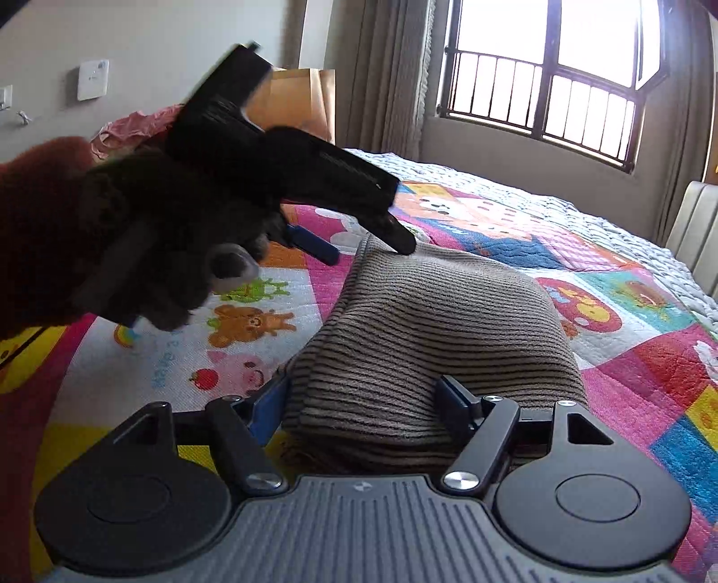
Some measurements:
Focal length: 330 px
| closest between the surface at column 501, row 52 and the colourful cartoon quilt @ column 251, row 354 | The colourful cartoon quilt @ column 251, row 354. |
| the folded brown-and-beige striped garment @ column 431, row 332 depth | 16.3cm. |
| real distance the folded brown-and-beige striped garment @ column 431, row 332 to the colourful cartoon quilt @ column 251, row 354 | 12.3cm. |
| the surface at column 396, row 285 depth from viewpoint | 18.4cm. |
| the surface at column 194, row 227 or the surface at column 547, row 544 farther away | The surface at column 194, row 227. |
